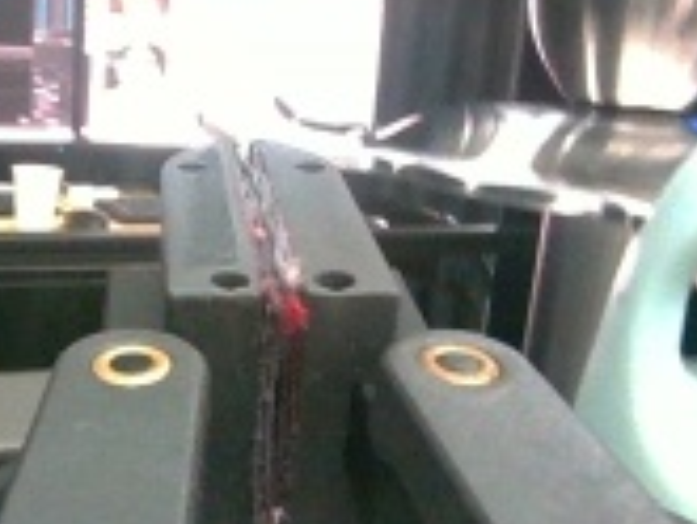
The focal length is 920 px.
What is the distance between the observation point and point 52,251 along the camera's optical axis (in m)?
1.080

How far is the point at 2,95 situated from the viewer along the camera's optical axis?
1.504 metres

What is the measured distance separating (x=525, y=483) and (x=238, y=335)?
0.098 feet

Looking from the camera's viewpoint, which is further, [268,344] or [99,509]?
[268,344]

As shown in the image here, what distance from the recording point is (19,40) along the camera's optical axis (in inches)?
59.10

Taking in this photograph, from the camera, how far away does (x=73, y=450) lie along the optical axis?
63 millimetres

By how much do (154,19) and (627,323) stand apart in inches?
64.94

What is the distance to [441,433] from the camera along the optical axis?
0.229ft

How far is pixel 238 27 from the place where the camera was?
1.722 meters

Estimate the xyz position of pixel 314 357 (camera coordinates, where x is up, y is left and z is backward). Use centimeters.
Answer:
(-0.9, 0.3, -8.6)

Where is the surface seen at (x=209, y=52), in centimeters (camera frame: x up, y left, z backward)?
(39.6, 26.3, -170.4)

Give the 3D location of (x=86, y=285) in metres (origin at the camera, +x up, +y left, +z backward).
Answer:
(-0.052, 0.555, -1.900)

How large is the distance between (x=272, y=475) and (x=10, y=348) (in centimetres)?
188.2

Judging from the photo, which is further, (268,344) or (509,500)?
(268,344)

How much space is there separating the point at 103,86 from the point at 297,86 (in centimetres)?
39.6

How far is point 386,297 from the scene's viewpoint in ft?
0.282

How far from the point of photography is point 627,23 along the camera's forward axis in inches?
5.55

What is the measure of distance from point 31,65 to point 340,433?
5.177 feet

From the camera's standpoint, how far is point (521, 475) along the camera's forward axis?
2.61 inches
